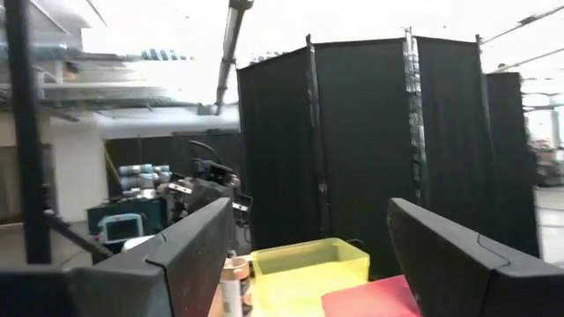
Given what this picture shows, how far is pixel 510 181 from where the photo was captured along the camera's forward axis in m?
2.045

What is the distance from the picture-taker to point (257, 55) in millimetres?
3487

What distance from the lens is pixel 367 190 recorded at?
4.907 feet

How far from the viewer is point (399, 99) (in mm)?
1479

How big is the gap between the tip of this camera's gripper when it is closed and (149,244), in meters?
0.059

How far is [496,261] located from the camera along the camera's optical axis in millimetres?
61

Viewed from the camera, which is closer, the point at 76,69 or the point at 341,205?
the point at 341,205

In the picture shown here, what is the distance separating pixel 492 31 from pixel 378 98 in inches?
118.73

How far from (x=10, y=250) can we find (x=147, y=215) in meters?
2.006

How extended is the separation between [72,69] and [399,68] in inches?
163.87

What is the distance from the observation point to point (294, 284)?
23.85 inches

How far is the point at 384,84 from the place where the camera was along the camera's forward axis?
58.02 inches

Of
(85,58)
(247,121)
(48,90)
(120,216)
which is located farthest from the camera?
(48,90)

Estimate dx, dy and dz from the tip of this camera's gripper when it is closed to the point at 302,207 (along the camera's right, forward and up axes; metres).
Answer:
(0.090, 1.452, -0.241)

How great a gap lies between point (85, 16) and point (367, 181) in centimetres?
351.2

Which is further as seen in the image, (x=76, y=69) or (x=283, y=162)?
(x=76, y=69)

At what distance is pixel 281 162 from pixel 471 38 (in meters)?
1.281

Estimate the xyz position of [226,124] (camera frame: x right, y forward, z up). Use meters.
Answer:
(-0.919, 4.611, 0.565)

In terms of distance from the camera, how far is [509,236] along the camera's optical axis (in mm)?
2110

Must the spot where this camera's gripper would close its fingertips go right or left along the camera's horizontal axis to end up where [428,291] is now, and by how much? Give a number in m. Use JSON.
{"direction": "right", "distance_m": 0.031}

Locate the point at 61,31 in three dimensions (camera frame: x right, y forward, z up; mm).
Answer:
(-2580, 3282, 1488)

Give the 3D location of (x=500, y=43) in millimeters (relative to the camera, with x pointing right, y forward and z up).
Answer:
(2766, 3633, 1489)

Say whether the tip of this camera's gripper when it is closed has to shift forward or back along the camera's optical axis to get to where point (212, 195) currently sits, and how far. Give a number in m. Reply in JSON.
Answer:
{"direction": "forward", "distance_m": 0.444}

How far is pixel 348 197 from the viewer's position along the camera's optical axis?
1495 millimetres

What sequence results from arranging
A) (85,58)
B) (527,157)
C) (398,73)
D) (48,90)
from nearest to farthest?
(398,73) → (527,157) → (85,58) → (48,90)

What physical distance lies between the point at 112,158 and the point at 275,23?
8.800ft

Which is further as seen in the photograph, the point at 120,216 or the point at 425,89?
the point at 120,216
